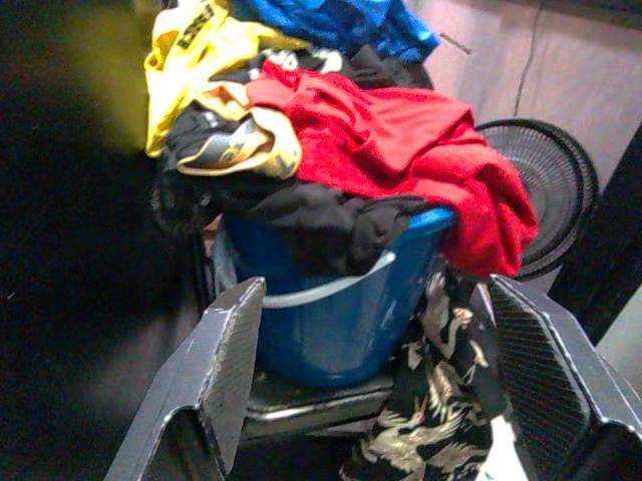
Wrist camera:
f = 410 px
Input: is the point at (520, 422) more distant from the lens than the black garment near (321, 214)
Output: Nope.
Input: Compare the point at (149, 25) with the point at (327, 155): which one is closer to the camera?
Output: The point at (327, 155).
Input: Depth reading at the point at (355, 246)?
Output: 31.6 cm.
Input: Which is nearer in depth, the point at (405, 465) or the point at (202, 93)?
Output: The point at (202, 93).
Input: Measure the point at (202, 93) to the black garment near (321, 214), straight line.
Output: 18.4 cm.
Input: the depth at the point at (221, 237)?
Output: 46.1 cm.
Input: how far between the point at (327, 155) and the point at (221, 237)
Output: 18.5 cm.
Input: How much is the distance from the point at (149, 25) to the point at (405, 465)?
Output: 65.9 cm.
